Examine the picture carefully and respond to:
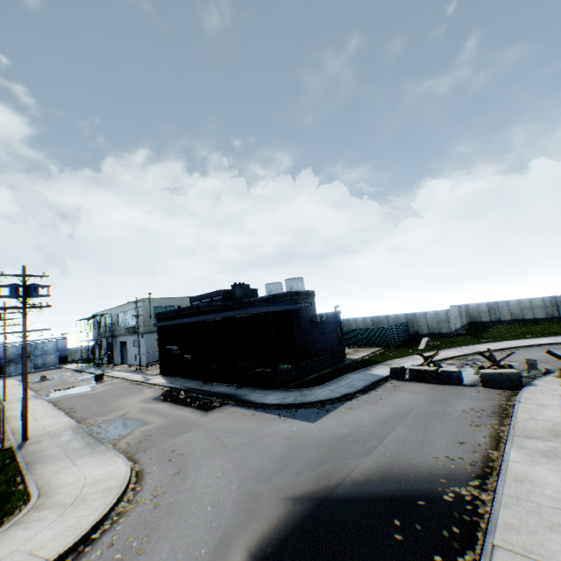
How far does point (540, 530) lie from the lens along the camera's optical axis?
6023 millimetres

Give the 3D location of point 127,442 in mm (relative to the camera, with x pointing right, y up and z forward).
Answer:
(-7703, -8144, 14125)

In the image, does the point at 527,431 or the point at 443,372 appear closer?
the point at 527,431

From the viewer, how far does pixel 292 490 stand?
873 cm

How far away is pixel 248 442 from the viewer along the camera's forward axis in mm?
12508

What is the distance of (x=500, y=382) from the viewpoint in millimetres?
15508

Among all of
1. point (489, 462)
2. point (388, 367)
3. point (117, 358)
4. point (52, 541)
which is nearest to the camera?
point (52, 541)

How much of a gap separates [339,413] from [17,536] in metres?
12.5

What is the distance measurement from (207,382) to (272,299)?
30.9ft

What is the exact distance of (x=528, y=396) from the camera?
13.3 meters

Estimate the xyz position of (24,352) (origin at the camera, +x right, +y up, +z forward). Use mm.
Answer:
(-14703, -4161, 16141)

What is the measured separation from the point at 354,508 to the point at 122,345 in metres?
50.3

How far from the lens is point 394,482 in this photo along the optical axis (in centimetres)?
852

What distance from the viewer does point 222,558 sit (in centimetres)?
653

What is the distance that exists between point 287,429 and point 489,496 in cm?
796

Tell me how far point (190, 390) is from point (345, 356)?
15506mm

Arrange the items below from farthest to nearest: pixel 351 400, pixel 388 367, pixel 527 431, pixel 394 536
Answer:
pixel 388 367, pixel 351 400, pixel 527 431, pixel 394 536

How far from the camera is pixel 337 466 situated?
9.73 metres

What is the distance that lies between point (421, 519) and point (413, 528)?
387mm

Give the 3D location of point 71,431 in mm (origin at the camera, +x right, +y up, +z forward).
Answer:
(-12088, -8743, 16219)

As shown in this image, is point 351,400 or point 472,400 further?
point 351,400

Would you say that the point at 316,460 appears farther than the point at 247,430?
No

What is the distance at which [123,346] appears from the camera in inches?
1887
